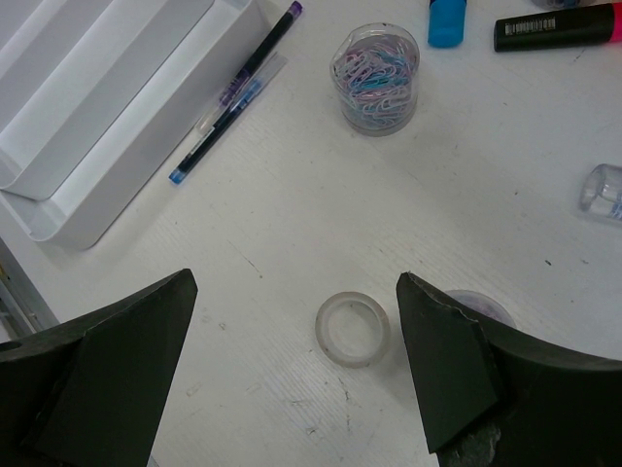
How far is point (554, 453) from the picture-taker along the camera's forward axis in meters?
0.060

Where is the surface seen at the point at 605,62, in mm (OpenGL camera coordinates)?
(210, 126, -268)

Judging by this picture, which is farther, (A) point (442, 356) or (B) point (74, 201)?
(B) point (74, 201)

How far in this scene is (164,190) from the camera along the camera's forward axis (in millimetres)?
329

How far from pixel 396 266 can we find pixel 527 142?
0.422 ft

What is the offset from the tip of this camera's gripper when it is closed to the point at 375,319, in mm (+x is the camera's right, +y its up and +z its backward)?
(51, -40, -118)

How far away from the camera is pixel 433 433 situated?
108 millimetres

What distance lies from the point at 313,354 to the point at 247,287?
72 millimetres

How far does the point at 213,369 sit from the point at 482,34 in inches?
13.04

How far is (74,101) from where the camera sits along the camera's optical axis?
36.8cm

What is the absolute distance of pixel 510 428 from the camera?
0.223ft

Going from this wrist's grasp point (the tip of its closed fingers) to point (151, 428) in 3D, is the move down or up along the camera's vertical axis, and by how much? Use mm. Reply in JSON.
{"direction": "down", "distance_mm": 40}

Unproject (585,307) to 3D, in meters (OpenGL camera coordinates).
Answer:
(0.176, -0.044, -0.241)

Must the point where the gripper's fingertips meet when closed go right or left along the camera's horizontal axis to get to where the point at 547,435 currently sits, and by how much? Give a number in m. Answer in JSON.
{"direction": "right", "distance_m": 0.044}

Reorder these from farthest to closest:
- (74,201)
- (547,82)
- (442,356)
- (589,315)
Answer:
(74,201) > (547,82) > (589,315) > (442,356)

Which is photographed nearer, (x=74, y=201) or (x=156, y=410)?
(x=156, y=410)

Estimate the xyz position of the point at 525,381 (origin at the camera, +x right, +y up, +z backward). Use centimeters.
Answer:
(3.6, -2.4, -6.3)

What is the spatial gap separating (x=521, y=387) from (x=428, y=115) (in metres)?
0.261

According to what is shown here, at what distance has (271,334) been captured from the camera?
28.4 centimetres

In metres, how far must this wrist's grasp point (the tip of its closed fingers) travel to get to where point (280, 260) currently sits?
0.145

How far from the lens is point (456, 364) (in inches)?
3.64

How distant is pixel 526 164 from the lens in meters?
0.267

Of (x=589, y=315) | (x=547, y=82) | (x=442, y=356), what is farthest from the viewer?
(x=547, y=82)

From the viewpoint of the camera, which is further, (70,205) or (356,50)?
(70,205)

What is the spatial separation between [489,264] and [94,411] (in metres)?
0.246

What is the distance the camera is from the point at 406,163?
286mm

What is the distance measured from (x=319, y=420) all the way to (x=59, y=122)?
36.2cm
